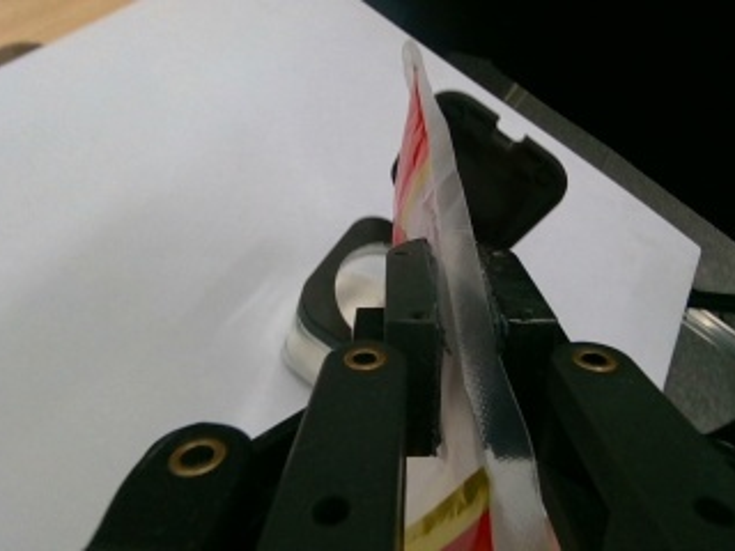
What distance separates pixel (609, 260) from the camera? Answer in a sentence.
From the lens, pixel (609, 260) is about 0.406 meters away.

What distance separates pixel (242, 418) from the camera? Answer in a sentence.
From the lens, pixel (242, 418) is about 0.281 meters away.

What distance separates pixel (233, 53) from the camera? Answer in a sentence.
From the lens, pixel (233, 53) is about 0.395 meters away.

